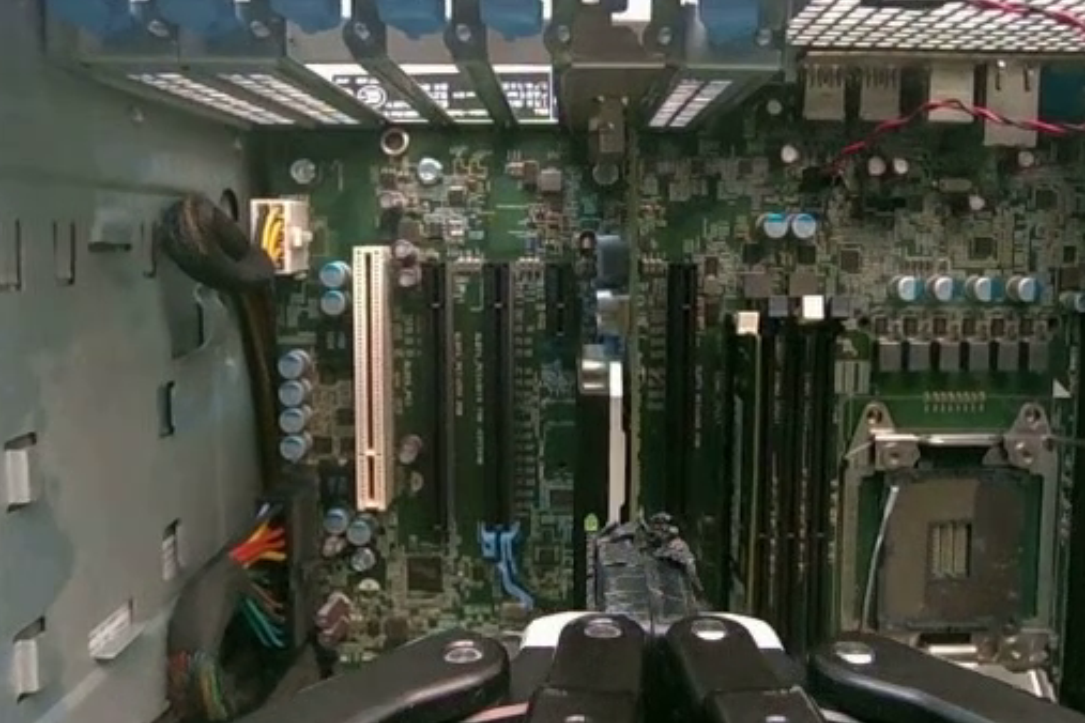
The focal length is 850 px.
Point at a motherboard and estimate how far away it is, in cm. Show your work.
Location: (737, 328)
Edges: (279, 364), (1082, 370)
Span in pixels = √((1082 - 279)² + (370 - 364)²) = 803 px
Actual span ≈ 27.3 cm
Distance from the camera = focal length · actual span / span in pixels = 850 · 27.3 / 803 = 28.9 cm
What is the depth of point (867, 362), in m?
0.288
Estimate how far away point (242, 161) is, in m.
0.271
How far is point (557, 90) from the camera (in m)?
0.208
